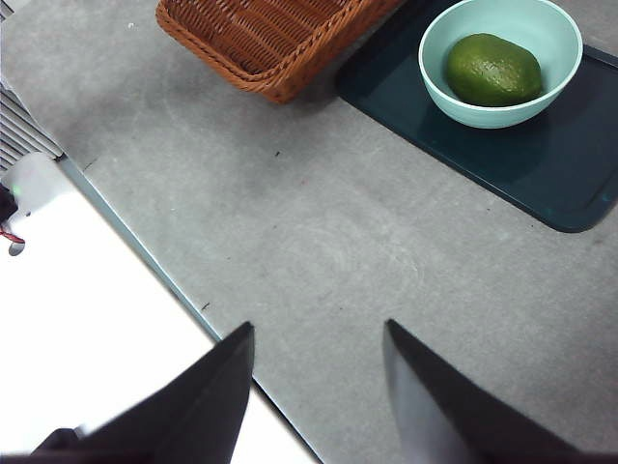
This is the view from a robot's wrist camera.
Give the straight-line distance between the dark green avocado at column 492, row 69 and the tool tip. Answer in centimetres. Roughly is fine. It measures 30 cm.
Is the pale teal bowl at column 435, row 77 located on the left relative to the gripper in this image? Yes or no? no
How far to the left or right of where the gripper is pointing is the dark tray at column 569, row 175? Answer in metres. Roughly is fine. I'd say 0.20 m right.
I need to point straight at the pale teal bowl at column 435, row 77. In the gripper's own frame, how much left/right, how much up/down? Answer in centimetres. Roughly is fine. It's 10 cm right and 6 cm up in the gripper's frame.
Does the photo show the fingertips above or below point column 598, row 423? In the photo, the fingertips are above point column 598, row 423.
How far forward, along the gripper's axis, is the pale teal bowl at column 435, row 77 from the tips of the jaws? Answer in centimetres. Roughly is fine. 29 cm more.
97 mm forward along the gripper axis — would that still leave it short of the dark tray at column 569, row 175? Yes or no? yes
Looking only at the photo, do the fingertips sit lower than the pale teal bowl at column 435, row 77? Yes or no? Yes.
